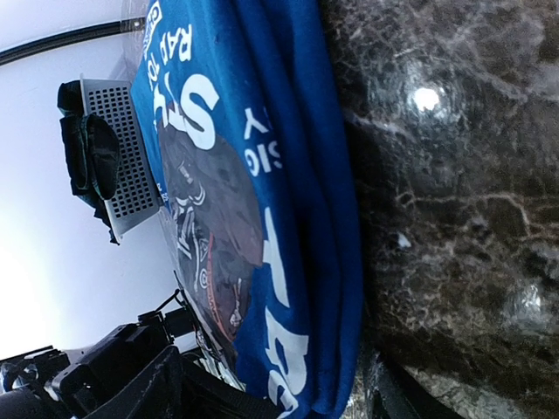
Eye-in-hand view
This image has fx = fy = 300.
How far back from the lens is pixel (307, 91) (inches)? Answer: 3.0 in
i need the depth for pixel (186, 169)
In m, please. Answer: 0.153 m
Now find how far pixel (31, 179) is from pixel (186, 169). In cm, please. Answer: 75.9 cm
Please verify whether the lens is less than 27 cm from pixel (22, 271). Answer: No
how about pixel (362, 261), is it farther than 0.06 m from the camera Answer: Yes
